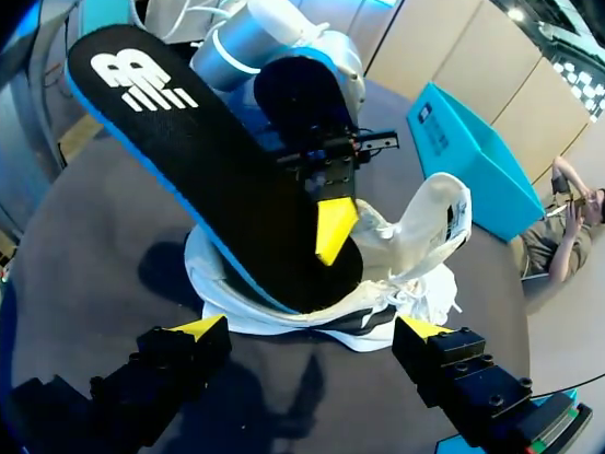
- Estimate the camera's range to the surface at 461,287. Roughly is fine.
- Along the camera's viewing axis, the surface at 461,287 is 30 cm out.
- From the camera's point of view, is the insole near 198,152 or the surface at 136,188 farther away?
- Checking the surface at 136,188 against the insole near 198,152, the farther from the camera turns out to be the surface at 136,188.
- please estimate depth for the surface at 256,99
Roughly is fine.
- Along the camera's viewing axis, the surface at 256,99 is 16 cm out.
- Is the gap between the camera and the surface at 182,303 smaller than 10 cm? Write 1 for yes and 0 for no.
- 0
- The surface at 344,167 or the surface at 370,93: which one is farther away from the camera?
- Of the surface at 344,167 and the surface at 370,93, the more distant from the viewpoint is the surface at 370,93.
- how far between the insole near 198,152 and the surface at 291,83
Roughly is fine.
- The insole near 198,152 and the surface at 291,83 sit about 11 cm from each other.
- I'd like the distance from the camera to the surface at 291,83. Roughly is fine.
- Seen from the camera, the surface at 291,83 lies at a depth of 15 cm.
